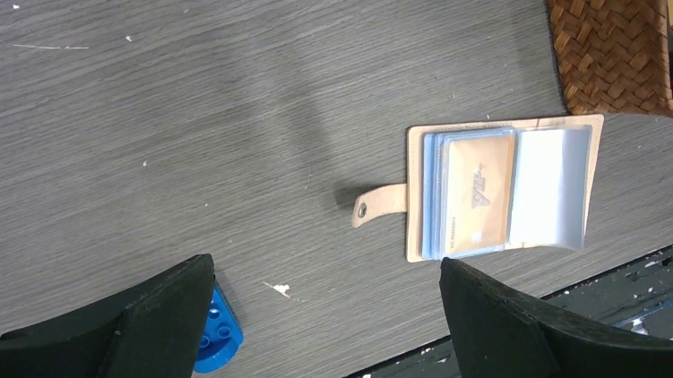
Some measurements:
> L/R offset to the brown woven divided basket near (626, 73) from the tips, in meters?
My estimate is 0.182 meters right.
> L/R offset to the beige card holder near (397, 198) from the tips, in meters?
My estimate is 0.051 meters right.
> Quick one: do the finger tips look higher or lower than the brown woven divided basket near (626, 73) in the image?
In the image, the finger tips appear lower than the brown woven divided basket near (626, 73).
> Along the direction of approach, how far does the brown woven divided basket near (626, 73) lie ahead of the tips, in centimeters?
Approximately 13.2 centimeters.
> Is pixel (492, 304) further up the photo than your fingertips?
No.
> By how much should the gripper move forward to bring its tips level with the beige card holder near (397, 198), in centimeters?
Close to 11.0 centimeters.
